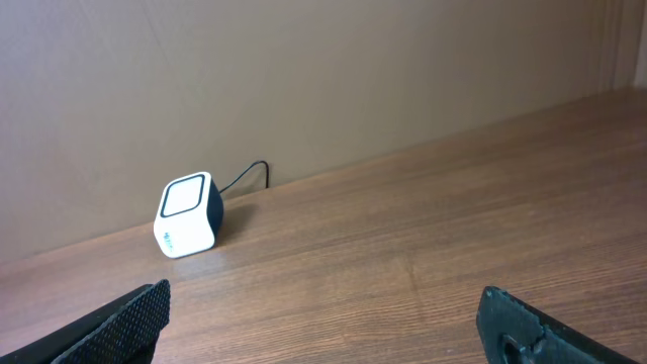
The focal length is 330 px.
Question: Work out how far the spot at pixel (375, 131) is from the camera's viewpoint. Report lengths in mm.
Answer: 614

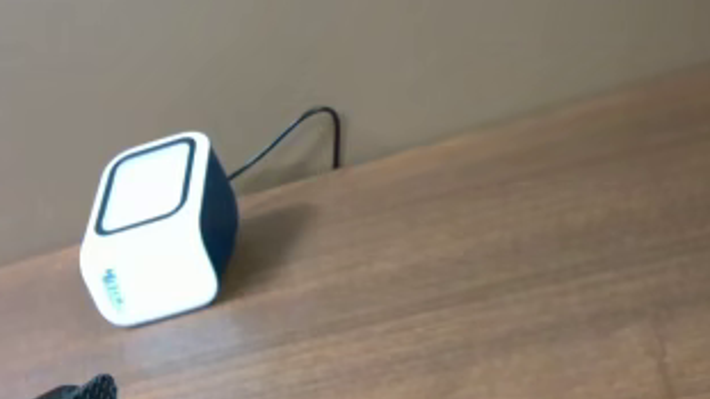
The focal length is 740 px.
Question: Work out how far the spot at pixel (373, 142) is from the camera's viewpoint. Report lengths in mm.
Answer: 655

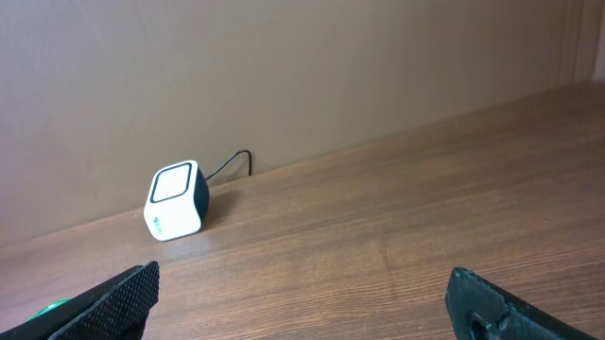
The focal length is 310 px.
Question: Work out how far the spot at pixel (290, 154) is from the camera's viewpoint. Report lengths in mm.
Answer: 642

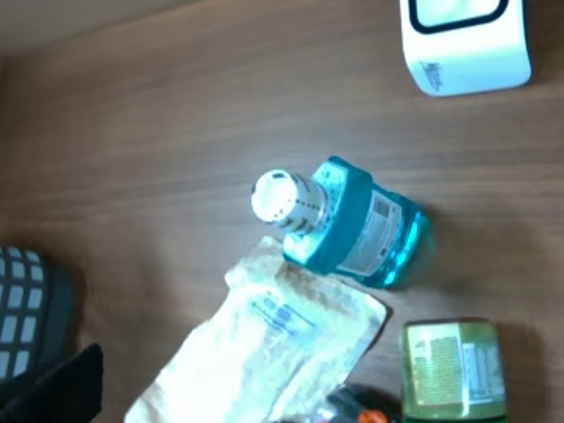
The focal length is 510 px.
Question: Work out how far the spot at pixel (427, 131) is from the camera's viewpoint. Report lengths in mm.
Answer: 419

